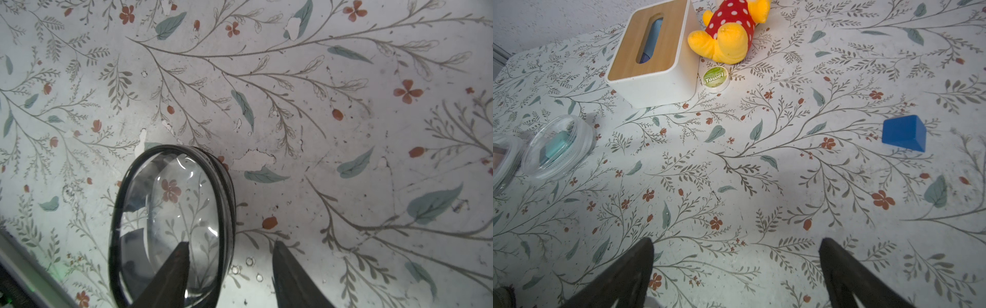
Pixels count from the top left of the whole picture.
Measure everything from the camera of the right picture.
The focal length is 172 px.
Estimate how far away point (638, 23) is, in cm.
31.2
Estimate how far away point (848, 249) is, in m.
0.17
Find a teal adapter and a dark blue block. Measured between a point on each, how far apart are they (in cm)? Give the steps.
Teal adapter: pixel (555, 146), depth: about 26.5 cm
Dark blue block: pixel (904, 134), depth: about 18.8 cm
Gap in the image plane: about 46.4 cm
Depth gap = 26.5 - 18.8 = 7.7 cm
Total distance = sqrt(gap in the image plane^2 + depth gap^2) = sqrt(46.4^2 + 7.7^2) = 47.0 cm
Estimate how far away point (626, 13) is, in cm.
46.4
